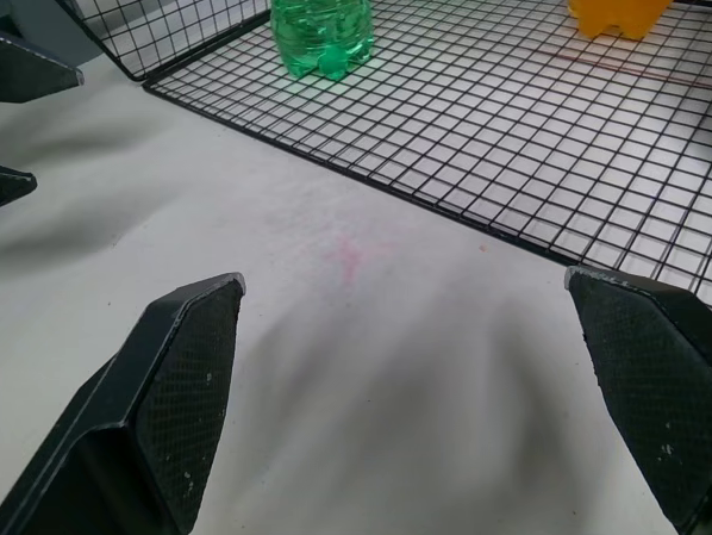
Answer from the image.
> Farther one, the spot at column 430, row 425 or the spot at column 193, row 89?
Looks like the spot at column 193, row 89.
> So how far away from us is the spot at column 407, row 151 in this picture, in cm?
I'd estimate 23.1cm.
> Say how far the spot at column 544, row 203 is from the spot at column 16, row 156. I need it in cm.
~28.7cm
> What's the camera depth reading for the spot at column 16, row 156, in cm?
27.0cm.
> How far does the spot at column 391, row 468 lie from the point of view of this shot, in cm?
About 12.9cm from the camera.
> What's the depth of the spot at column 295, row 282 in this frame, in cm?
Roughly 18.0cm.
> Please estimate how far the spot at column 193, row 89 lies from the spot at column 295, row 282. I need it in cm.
About 19.2cm apart.
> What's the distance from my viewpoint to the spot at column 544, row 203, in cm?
It's roughly 19.4cm from the lens.
